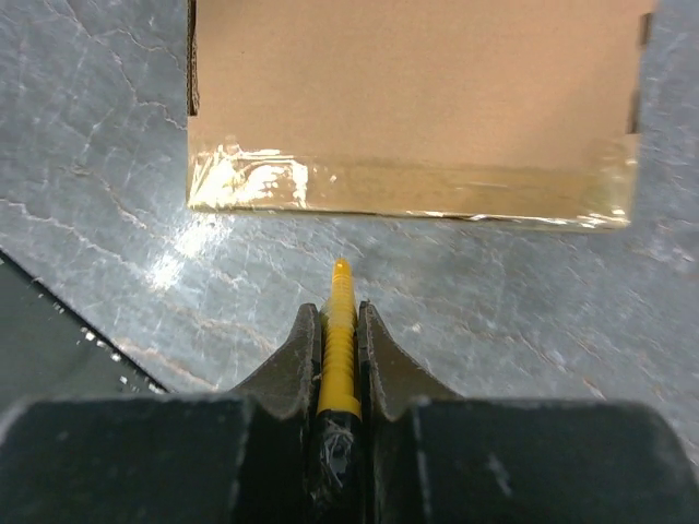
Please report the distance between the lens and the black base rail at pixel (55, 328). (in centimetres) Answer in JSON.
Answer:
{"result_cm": 24.0}
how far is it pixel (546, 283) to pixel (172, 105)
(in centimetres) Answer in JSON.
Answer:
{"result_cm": 22.0}
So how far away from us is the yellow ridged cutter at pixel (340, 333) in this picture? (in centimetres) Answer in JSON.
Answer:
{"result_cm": 12.1}
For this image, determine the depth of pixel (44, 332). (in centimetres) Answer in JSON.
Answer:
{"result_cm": 24.1}
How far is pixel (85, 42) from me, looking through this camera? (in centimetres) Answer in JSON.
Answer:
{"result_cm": 21.8}
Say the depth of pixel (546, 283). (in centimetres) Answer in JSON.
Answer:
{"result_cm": 23.0}
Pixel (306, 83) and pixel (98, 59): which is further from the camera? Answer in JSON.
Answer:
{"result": "pixel (98, 59)"}
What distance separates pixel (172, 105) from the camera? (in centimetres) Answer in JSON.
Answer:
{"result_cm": 22.1}
